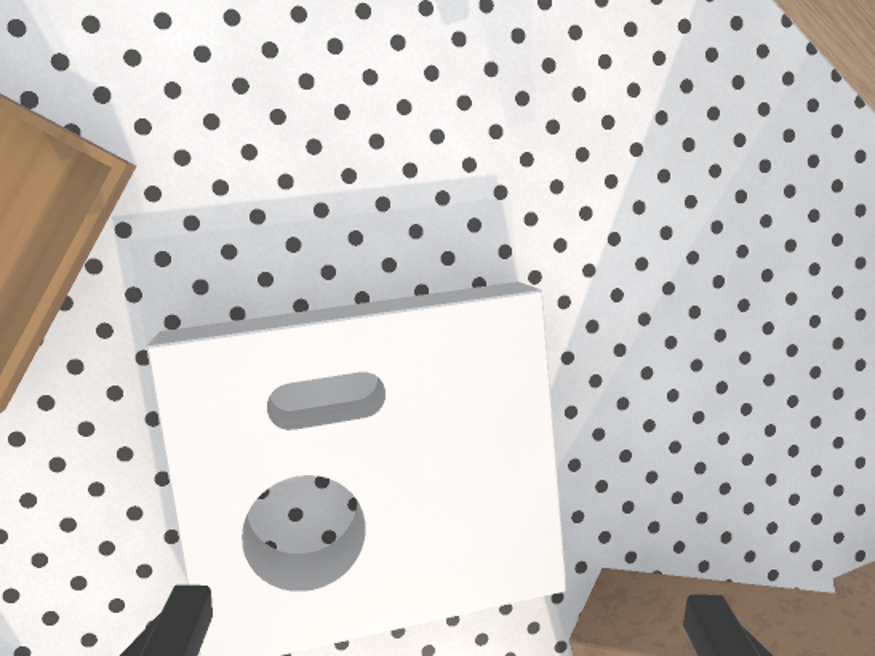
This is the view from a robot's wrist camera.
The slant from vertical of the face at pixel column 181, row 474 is 90 degrees.
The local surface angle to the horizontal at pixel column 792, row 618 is 90 degrees.
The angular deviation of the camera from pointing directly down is 17 degrees.
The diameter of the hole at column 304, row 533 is 0.03 meters.
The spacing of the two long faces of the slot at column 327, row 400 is 0.01 meters.
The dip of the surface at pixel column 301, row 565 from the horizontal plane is 90 degrees.
